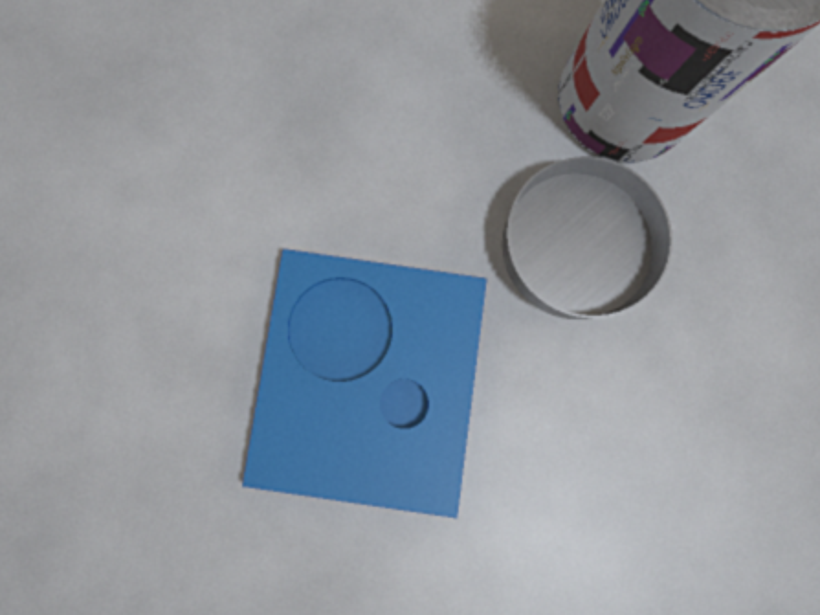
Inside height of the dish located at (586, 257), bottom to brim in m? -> 0.016
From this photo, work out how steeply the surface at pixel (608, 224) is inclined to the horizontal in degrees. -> 0
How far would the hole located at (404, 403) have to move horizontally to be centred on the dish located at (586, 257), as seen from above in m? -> 0.111
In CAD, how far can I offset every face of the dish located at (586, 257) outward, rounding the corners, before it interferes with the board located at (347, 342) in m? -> 0.011
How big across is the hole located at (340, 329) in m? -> 0.048
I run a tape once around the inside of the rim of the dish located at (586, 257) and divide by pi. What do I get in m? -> 0.072
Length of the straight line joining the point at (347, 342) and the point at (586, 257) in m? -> 0.118
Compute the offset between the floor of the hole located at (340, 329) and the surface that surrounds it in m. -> 0.005
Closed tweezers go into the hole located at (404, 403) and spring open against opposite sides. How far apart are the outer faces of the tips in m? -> 0.022
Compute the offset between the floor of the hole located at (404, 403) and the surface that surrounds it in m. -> 0.007
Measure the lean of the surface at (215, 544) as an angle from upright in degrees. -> 90
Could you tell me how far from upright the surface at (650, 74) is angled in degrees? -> 0
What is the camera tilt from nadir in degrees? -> 9
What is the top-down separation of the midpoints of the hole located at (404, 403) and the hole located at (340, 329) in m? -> 0.044
